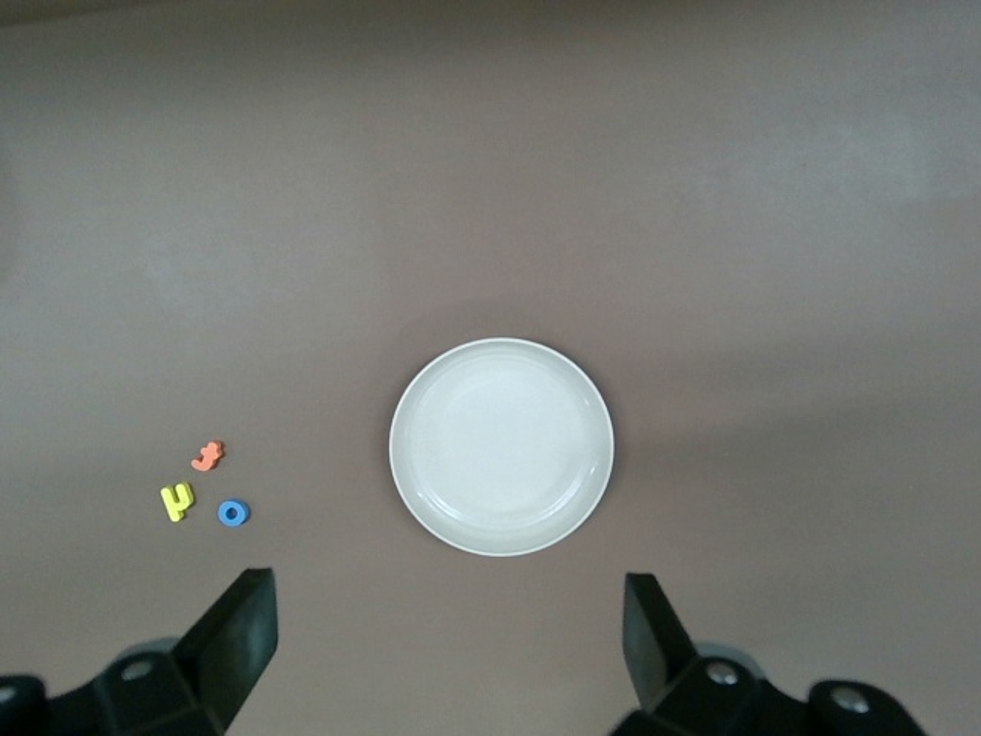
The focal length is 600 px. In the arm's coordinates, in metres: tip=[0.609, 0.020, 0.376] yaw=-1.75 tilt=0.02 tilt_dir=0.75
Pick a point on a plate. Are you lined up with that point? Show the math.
Plate: at (501, 428)
Spot straight below the gripper: (483, 392)
Gap right in the picture ~ 0.016 m
Gap up in the picture ~ -0.034 m
Picture right, in the arm's axes = (cos(yaw), sin(yaw)) = (cos(-1.75), sin(-1.75)) = (-0.178, -0.984)
Picture up, in the arm's axes = (-sin(yaw), cos(yaw)) = (0.984, -0.178)
Move = gap right * picture right + gap up * picture up = 0.016 * (-0.178, -0.984) + (-0.034) * (0.984, -0.178) = (-0.036, -0.010) m
New position = tip + move = (0.609, 0.020) + (-0.036, -0.010) = (0.573, 0.010) m
Length of the move = sqrt((-0.036)**2 + (-0.010)**2) = 0.037 m
Lined up (within 0.02 m)? 0.037 >= 0.02, so no
